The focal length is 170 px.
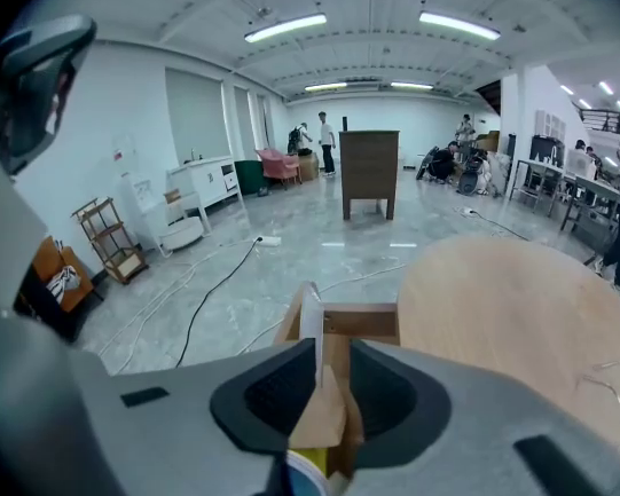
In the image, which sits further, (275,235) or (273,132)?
(273,132)

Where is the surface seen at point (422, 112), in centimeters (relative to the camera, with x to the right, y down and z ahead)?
(340.3, -438.1, 395.2)

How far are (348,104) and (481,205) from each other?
5.05m

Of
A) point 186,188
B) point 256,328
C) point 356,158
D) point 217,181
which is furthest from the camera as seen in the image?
point 217,181

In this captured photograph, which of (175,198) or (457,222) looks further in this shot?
(175,198)

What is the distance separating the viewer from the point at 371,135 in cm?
114.0

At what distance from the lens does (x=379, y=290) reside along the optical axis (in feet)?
2.51

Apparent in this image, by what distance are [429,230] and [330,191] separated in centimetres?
177.9

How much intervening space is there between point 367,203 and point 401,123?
4.76 metres

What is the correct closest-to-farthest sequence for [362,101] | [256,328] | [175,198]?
1. [256,328]
2. [175,198]
3. [362,101]

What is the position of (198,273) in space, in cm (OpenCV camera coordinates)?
(-78.9, 17.1, 112.5)

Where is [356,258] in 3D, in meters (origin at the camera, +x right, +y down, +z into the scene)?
(0.287, 0.063, 1.023)

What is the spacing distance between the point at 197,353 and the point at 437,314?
84.6 centimetres

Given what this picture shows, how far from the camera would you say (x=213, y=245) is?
4.870 feet

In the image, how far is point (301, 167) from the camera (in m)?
3.92

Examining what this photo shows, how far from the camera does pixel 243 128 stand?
374.9 cm

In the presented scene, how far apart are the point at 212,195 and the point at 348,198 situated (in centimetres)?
206.3

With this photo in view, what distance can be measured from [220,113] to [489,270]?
460.5 cm

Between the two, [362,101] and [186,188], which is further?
[362,101]

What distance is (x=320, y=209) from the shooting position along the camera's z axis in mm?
1954

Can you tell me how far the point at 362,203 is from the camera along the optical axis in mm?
1987

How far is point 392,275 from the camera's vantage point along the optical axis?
0.84 m

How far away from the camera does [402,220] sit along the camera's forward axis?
142.9 centimetres
